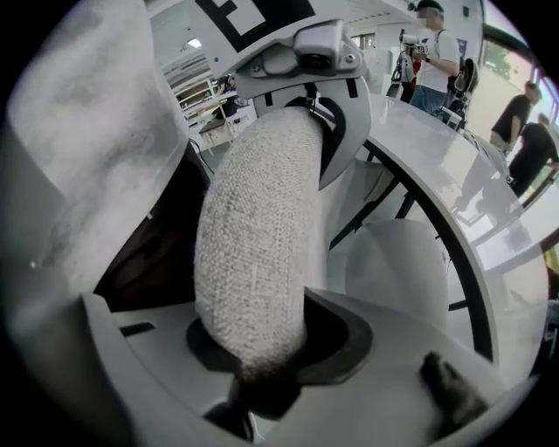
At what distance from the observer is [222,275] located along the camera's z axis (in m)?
0.125

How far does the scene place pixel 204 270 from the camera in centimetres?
12.5
